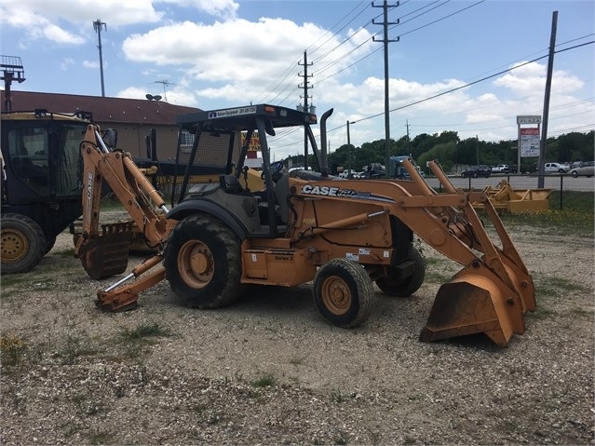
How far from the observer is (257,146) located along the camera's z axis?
7.20 m

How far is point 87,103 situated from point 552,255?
37010 mm

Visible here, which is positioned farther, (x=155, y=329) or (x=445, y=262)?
(x=445, y=262)

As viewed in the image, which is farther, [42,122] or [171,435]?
[42,122]

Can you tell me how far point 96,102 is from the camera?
40062mm

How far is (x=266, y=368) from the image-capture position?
4859 millimetres

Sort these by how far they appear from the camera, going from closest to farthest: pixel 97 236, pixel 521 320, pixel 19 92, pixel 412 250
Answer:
pixel 521 320, pixel 412 250, pixel 97 236, pixel 19 92

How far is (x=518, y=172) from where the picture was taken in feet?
190

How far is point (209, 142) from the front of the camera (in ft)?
24.8

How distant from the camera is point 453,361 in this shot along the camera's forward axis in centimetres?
484

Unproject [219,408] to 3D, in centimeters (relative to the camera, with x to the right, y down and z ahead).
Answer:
(-60, 143, 404)

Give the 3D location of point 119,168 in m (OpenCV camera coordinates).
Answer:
(-2.82, -0.87, 8.31)

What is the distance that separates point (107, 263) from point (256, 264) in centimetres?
350

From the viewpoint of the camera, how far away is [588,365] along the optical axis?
470cm

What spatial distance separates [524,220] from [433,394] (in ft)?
44.0

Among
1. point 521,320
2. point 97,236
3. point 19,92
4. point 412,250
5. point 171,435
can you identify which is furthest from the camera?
point 19,92

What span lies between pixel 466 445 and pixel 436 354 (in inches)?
65.3

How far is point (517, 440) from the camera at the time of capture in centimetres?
348

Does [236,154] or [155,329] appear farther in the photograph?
[236,154]

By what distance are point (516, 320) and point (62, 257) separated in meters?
9.69

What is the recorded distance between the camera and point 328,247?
647 centimetres

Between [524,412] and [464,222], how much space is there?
99.4 inches

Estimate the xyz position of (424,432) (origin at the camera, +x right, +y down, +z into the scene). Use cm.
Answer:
(87, 144, 361)
